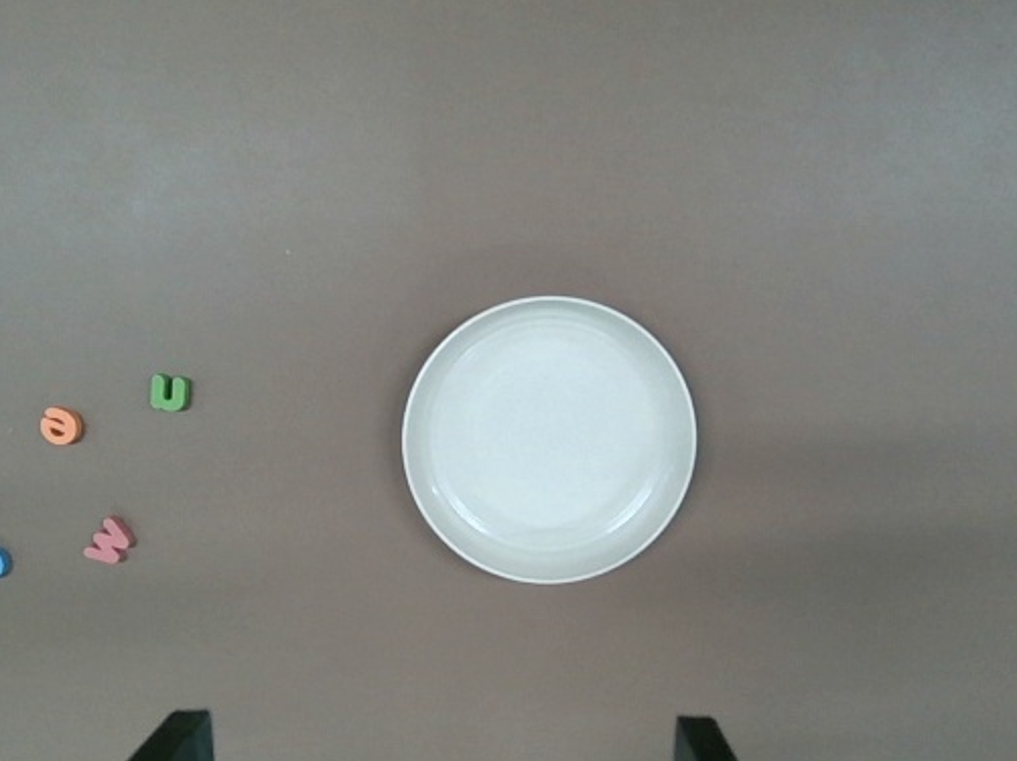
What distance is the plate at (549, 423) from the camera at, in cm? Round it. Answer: 55 centimeters.
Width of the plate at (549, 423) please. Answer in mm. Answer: 198 millimeters.
